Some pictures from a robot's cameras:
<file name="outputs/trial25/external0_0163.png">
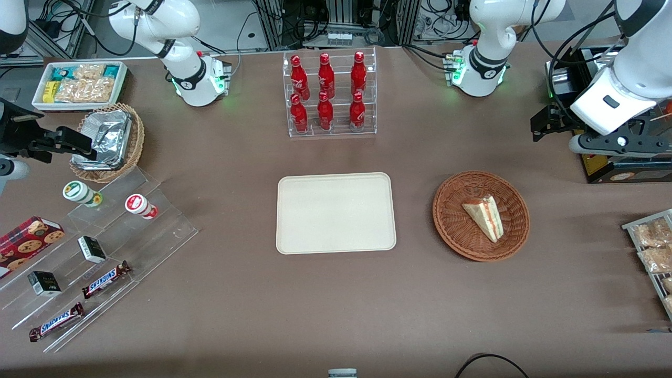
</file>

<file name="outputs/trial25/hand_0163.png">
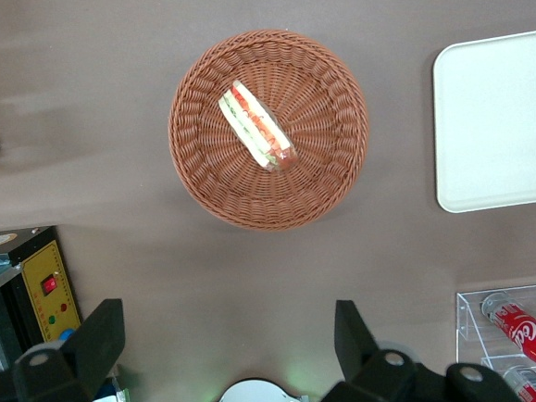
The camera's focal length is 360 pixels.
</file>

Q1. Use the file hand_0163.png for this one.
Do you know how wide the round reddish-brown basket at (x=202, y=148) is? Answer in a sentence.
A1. The real width of the round reddish-brown basket at (x=202, y=148) is roughly 29.0 cm.

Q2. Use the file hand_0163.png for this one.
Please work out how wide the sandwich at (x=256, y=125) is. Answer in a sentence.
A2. Measured across, the sandwich at (x=256, y=125) comes to 5.3 cm.

